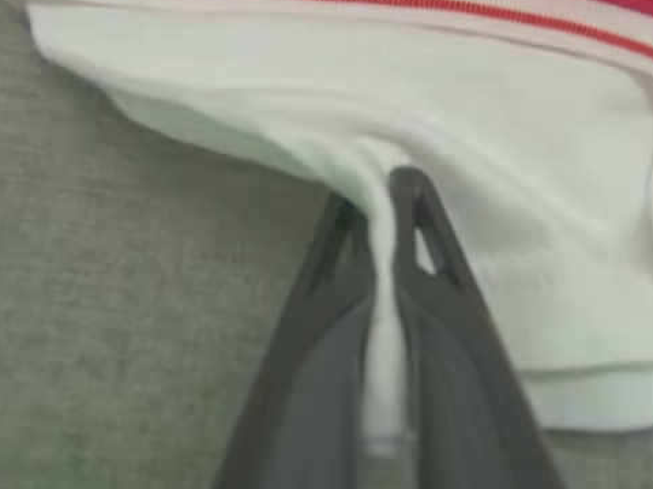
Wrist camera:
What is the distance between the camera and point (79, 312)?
~117 millimeters
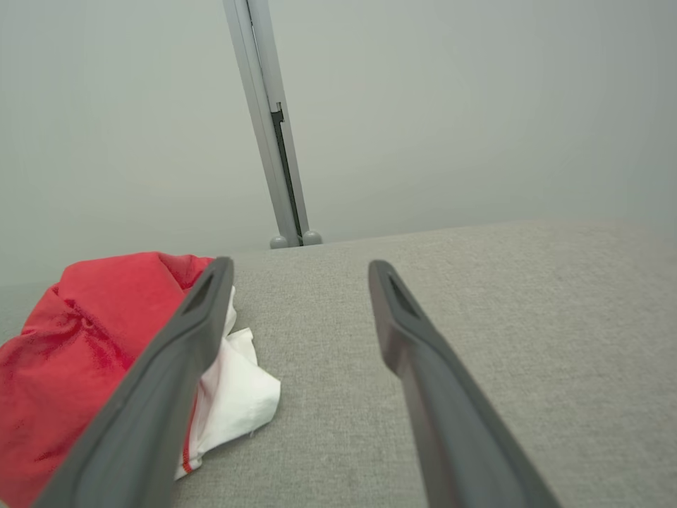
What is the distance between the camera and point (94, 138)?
~616 millimeters
